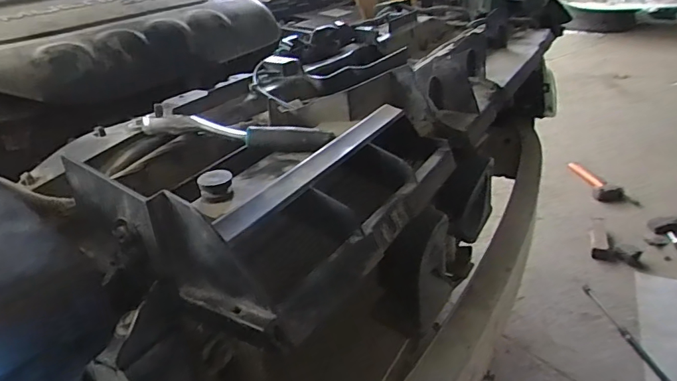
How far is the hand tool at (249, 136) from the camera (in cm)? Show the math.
Edge pixels: (139, 122), (329, 141)
Physical size across the line of sight ≈ 14.7 cm
Size in the image = √((329 − 139)² + (141 − 122)²) = 191 px
Focal length ≈ 480 px
Distance from the camera = focal length × physical size / size in the image = 480 × 14.7 / 191 = 36.9 cm
